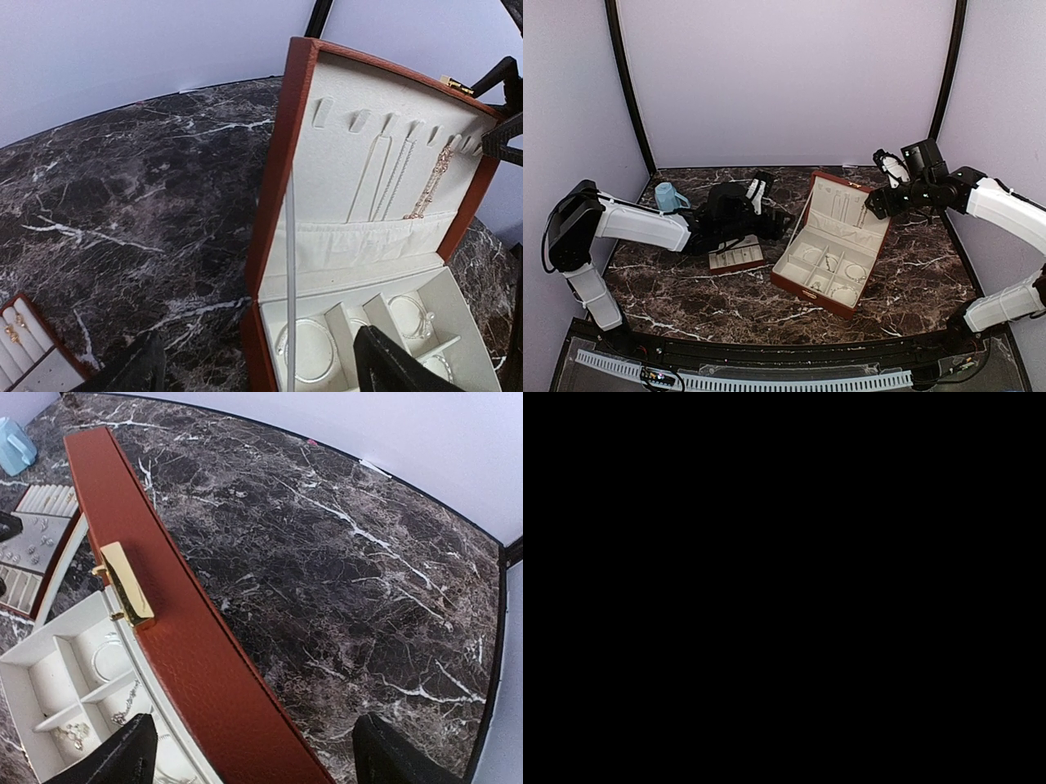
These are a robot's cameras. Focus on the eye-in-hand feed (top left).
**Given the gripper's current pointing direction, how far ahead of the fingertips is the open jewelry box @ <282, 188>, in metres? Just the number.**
0.075

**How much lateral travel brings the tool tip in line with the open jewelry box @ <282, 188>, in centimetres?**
right by 1.2

